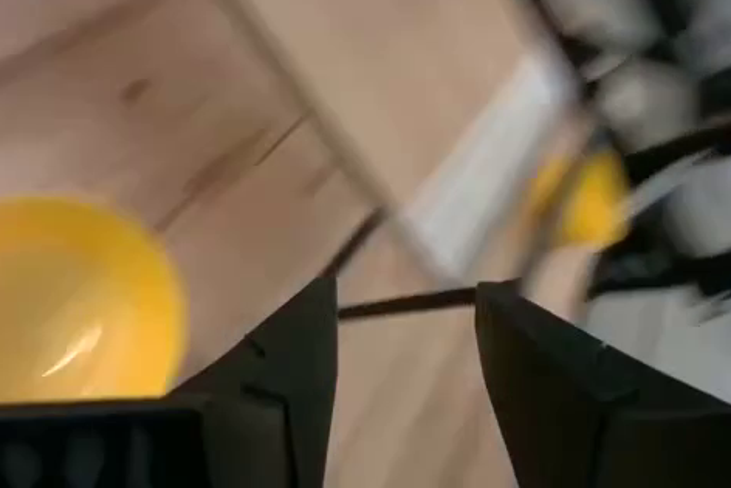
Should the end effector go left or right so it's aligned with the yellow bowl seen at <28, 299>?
left
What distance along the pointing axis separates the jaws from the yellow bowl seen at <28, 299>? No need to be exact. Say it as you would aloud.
one hundred seventeen millimetres
